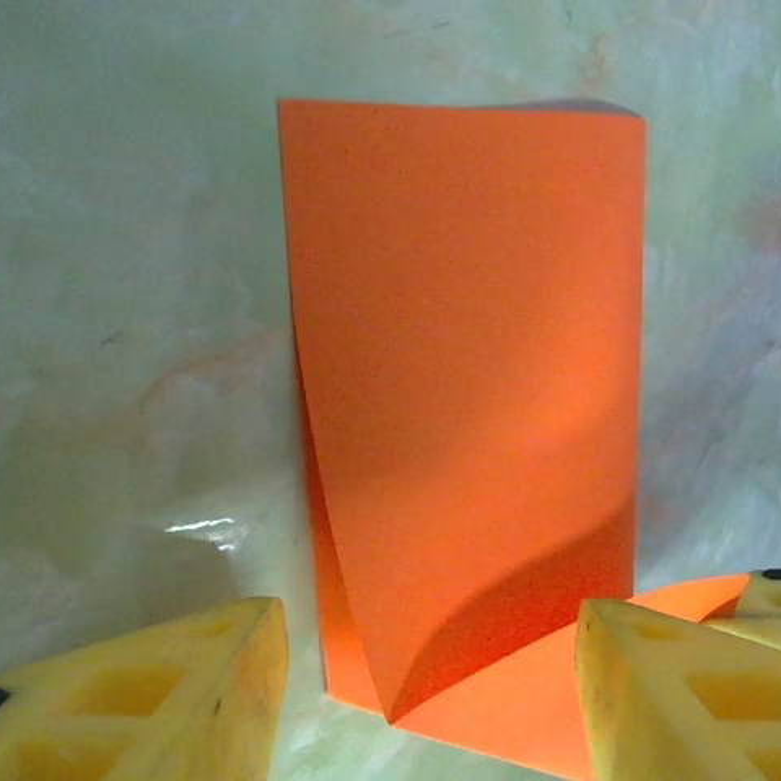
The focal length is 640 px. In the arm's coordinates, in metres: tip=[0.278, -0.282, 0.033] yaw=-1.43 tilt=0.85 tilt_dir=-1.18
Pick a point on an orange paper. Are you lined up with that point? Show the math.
Orange paper: at (464, 239)
Spot straight below the gripper: (345, 541)
Error right in the picture ≈ 0.028 m
Error up in the picture ≈ 0.048 m
Picture right, in the arm's axes = (cos(yaw), sin(yaw)) = (cos(-1.43), sin(-1.43)) = (0.140, -0.990)
Picture up, in the arm's axes = (-sin(yaw), cos(yaw)) = (0.990, 0.140)
Move = error right × picture right + error up × picture up = 0.028 × (0.140, -0.990) + 0.048 × (0.990, 0.140) = (0.051, -0.021) m
Goal = tip + move = (0.278, -0.282) + (0.051, -0.021) = (0.329, -0.303) m
Distance to move = √(0.051² + (-0.021)²) = 0.055 m
Lined up (within 0.02 m)? 0.055 ≥ 0.02, so no
